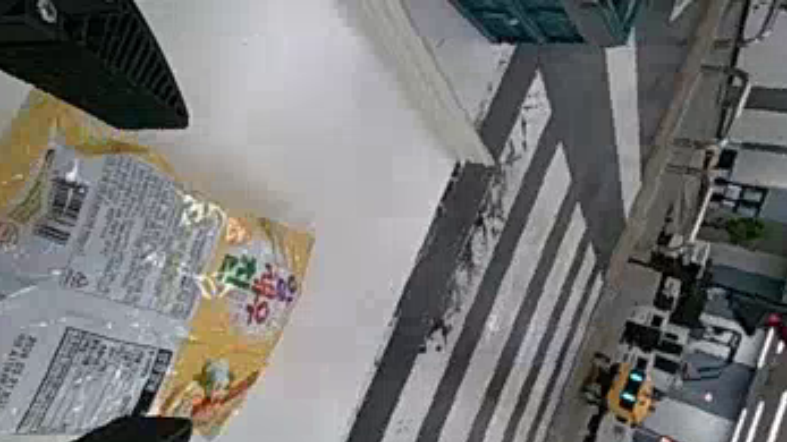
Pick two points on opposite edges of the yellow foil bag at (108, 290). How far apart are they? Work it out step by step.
Real span ≈ 15.7 cm
Opposite edges: (37, 434), (170, 168)
Apparent span = √((170 − 37)² + (434 − 168)²) = 297 px
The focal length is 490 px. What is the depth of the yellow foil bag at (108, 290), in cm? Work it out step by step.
Depth = focal length × real span / apparent span = 490 × 15.7 / 297 = 25.9 cm
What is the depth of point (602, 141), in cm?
406.4
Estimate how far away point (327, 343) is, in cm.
53.3
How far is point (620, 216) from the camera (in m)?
5.556
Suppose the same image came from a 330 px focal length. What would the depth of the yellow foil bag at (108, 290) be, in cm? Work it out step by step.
Depth = focal length × real span / apparent span = 330 × 15.7 / 297 = 17.4 cm
